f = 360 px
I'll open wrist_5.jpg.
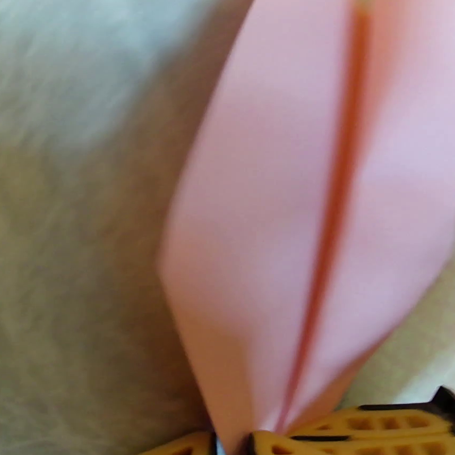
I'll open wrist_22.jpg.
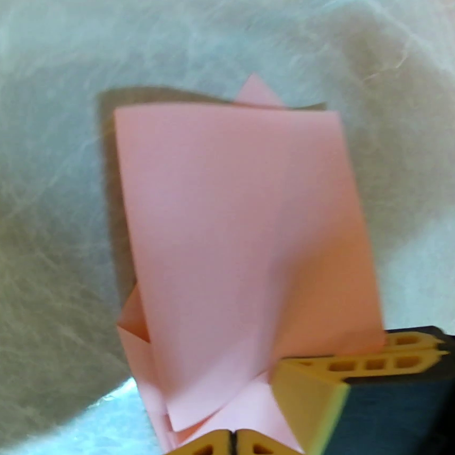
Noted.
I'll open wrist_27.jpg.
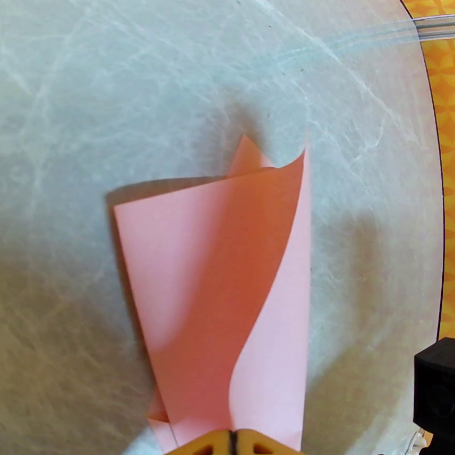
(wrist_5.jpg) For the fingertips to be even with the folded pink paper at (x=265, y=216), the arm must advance 1.1 centimeters.
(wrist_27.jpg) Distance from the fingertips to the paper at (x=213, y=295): 3.9 centimeters.
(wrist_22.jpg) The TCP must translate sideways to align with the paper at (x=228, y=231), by 0.9 centimeters to the right.
